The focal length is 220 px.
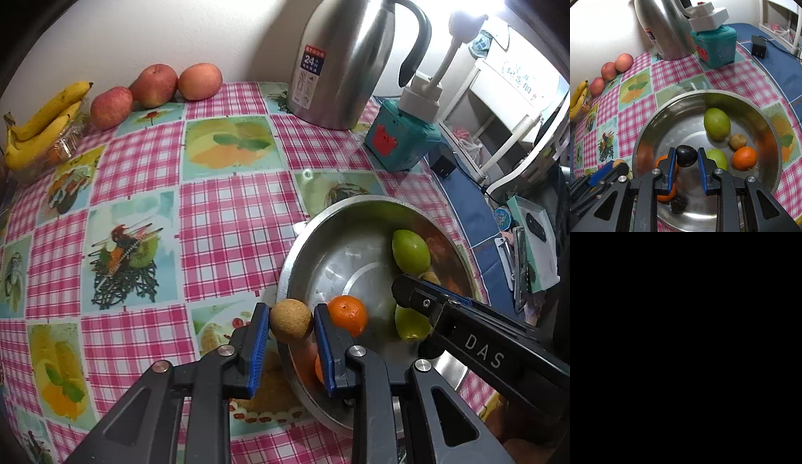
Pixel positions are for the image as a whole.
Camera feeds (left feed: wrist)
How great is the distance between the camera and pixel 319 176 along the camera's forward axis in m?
0.243

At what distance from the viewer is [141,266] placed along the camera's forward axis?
0.168 meters

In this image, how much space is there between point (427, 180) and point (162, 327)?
407 millimetres

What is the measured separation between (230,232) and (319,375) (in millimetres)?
143

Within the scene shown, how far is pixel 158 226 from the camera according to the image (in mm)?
185

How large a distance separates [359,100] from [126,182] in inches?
12.96

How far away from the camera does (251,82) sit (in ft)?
1.044

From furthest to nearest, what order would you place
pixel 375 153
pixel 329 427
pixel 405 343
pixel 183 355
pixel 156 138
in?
pixel 375 153, pixel 156 138, pixel 405 343, pixel 183 355, pixel 329 427

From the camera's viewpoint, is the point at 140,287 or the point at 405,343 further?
the point at 405,343

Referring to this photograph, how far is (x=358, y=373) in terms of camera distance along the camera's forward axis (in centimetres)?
7.2

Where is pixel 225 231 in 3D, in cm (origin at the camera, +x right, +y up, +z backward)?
(-5.8, 1.9, -19.6)

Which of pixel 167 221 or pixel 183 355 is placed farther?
pixel 167 221

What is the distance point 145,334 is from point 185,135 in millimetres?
237

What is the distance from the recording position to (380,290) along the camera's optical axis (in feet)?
0.672

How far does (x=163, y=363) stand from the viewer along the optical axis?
68 millimetres

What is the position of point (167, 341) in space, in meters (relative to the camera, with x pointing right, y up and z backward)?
(-0.101, -0.075, -0.150)

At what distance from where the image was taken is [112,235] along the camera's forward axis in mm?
171
